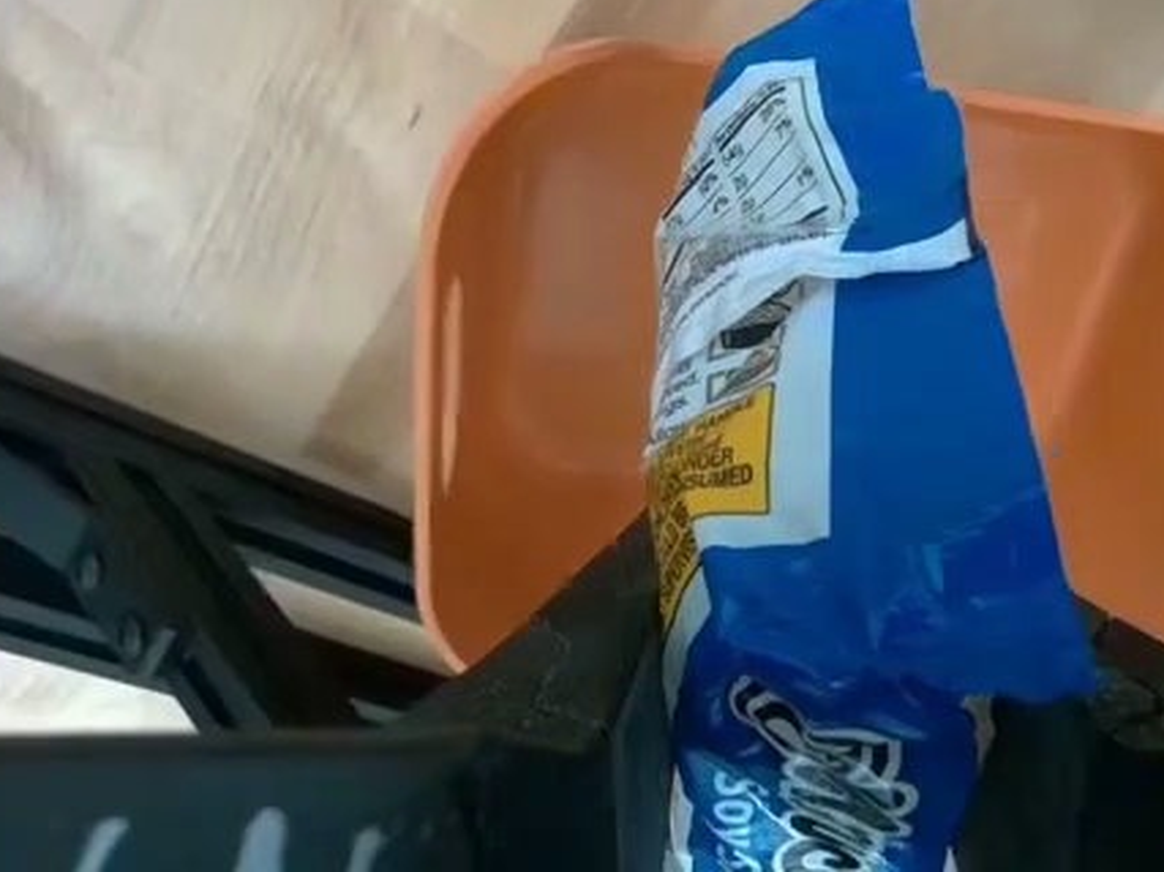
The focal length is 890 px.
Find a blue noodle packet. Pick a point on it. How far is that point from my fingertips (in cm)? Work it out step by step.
Where the fingertips would meet: pixel (792, 545), depth ~ 11.0 cm
Blue noodle packet: pixel (857, 554), depth ~ 6.8 cm
Ahead = object depth - fingertip depth = 6.8 - 11.0 = -4.2 cm
Right of the fingertips ~ 0.1 cm
Down from the fingertips ~ -0.6 cm
Straight-line distance = sqrt(ahead**2 + right**2 + down**2) = sqrt((-4.2)**2 + 0.1**2 + (-0.6)**2) = 4.2 cm
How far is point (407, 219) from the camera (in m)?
0.219
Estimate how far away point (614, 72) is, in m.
0.205
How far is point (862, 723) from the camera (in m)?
0.068
